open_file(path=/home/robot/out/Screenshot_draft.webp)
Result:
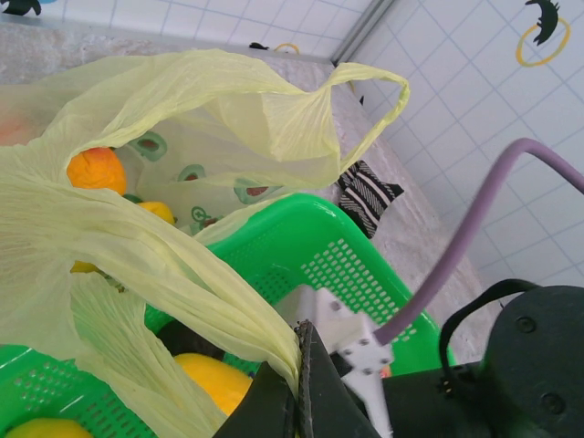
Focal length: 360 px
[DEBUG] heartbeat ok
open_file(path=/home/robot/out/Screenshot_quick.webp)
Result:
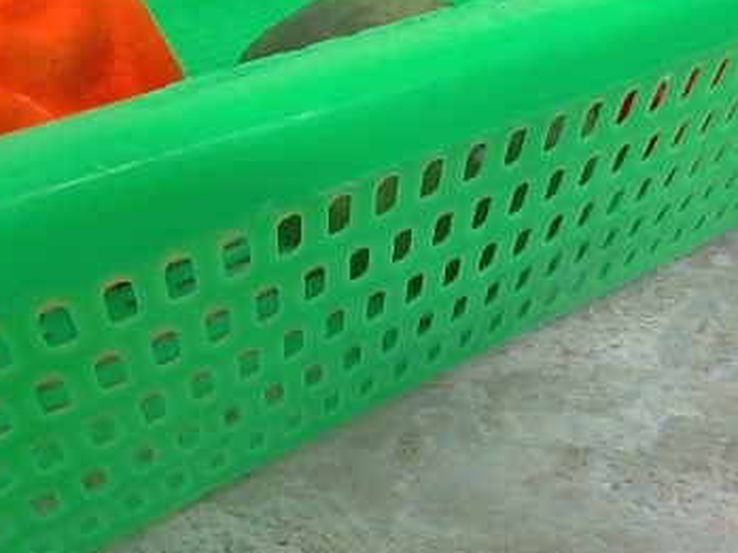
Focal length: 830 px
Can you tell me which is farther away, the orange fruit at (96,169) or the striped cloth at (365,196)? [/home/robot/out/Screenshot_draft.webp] The striped cloth, by depth.
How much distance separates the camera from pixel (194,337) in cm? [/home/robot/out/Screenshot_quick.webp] That's 11.2 cm.
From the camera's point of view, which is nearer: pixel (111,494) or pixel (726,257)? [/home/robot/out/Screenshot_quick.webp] Should be pixel (111,494).
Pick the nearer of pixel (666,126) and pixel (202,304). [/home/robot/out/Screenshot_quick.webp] That would be pixel (202,304).
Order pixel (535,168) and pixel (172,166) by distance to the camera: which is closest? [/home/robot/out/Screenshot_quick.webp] The nearer one is pixel (172,166).
